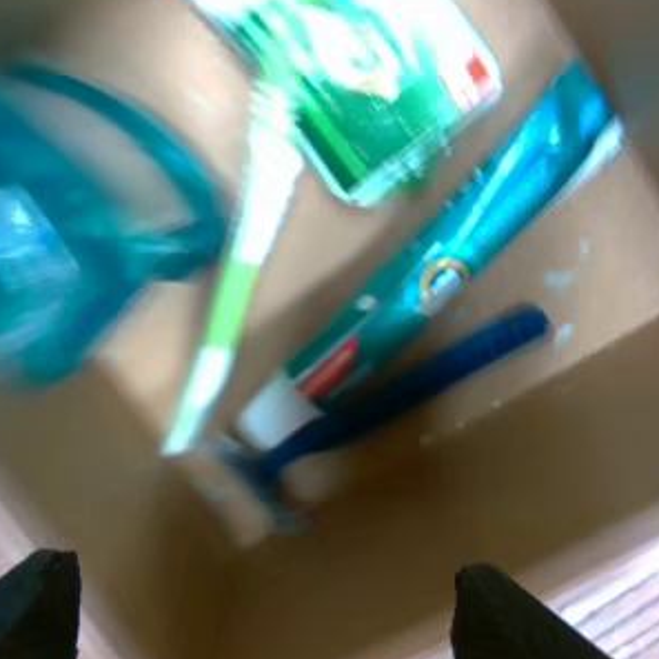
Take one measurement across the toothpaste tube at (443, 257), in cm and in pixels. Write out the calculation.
Actual size: about 15.6 cm
Opposite edges: (256, 446), (604, 97)
Apparent size = sqrt((604 - 256)^2 + (446 - 97)^2) = 493 px
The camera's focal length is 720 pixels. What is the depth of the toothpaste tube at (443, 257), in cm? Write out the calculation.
Depth = focal length * actual size / apparent size = 720 * 15.6 / 493 = 22.8 cm
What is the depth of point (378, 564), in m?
0.200
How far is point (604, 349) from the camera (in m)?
0.229
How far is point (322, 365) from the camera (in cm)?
23.9
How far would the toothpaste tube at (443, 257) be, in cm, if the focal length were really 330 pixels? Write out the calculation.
Depth = focal length * actual size / apparent size = 330 * 15.6 / 493 = 10.4 cm
